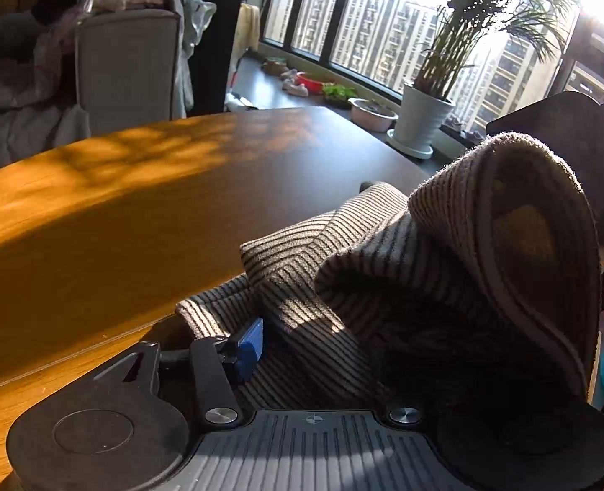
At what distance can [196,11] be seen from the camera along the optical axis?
0.716 metres

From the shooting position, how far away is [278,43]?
3.111 m

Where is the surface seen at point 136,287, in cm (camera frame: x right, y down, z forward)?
(-10.3, 2.5, 17.4)

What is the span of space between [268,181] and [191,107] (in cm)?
93.5

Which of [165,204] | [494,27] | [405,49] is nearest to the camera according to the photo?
[165,204]

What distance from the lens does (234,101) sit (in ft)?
5.234

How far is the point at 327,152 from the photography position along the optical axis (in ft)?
1.185

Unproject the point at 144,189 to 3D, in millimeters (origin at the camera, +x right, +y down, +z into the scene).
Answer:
(-135, -48, 243)

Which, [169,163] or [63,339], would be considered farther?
[169,163]

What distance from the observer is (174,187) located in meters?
0.253

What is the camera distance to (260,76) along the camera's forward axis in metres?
2.602

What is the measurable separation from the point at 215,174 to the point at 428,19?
2.391 metres

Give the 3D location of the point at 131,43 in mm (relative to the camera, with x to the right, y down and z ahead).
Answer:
(-371, -435, 496)

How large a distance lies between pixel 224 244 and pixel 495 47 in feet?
7.130

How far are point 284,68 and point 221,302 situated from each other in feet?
10.197

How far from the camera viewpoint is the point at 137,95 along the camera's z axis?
1.931ft

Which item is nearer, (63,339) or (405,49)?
(63,339)

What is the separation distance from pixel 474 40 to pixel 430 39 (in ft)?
1.950

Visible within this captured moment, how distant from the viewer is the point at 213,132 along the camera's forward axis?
34.4 cm

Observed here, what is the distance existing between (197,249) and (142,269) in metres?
0.041

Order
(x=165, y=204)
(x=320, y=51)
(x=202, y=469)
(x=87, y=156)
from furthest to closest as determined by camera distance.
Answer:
(x=320, y=51)
(x=87, y=156)
(x=165, y=204)
(x=202, y=469)

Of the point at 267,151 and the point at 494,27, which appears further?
the point at 494,27

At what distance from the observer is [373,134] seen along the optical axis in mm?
1959
